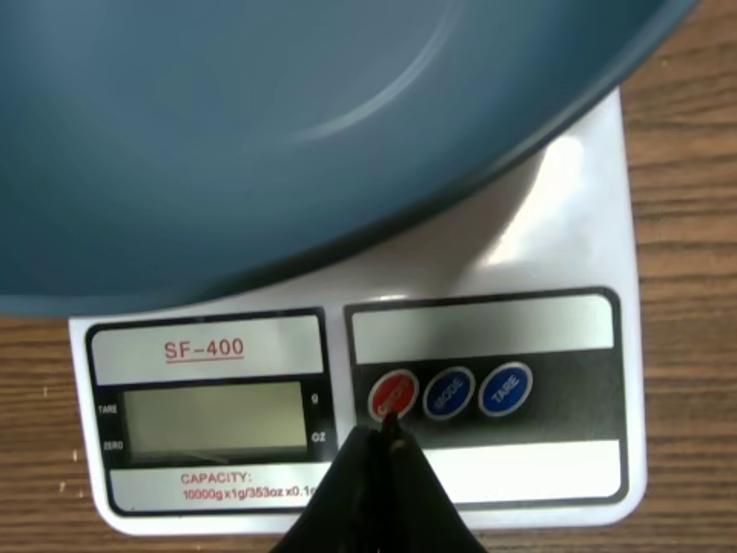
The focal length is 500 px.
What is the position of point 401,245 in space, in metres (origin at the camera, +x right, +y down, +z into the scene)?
(0.008, -0.008, 0.126)

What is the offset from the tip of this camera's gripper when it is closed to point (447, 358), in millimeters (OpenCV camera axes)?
(17, -13, 31)

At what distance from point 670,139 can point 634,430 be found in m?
0.083

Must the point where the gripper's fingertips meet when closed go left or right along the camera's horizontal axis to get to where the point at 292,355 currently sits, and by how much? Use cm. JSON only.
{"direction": "left", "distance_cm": 2.3}

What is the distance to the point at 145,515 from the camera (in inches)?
5.55

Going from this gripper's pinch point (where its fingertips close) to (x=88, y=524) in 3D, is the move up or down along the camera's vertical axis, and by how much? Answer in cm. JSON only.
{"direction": "down", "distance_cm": 4.4}

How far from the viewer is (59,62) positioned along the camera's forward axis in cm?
11.9

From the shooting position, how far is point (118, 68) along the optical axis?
0.409ft

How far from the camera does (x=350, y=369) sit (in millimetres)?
130

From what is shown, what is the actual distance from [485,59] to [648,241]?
74 millimetres

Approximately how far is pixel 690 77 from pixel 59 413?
21.9 centimetres

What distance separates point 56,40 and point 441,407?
0.128m

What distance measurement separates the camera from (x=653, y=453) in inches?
5.32

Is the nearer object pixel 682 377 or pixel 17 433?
pixel 682 377

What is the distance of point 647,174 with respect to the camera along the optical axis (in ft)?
0.457

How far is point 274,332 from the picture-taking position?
132mm

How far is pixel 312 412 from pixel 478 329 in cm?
4.8

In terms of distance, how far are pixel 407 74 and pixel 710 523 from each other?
14.4cm

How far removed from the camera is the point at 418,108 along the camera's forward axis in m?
0.111

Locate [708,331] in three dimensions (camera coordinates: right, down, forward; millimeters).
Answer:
(95, 15, 135)

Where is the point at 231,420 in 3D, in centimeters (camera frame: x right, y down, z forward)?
(-3.7, 3.9, 13.5)

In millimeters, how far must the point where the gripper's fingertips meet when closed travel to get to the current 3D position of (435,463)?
39

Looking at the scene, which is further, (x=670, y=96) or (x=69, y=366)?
(x=69, y=366)

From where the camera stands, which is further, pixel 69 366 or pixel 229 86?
pixel 69 366

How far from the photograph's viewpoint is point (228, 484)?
13.7 centimetres
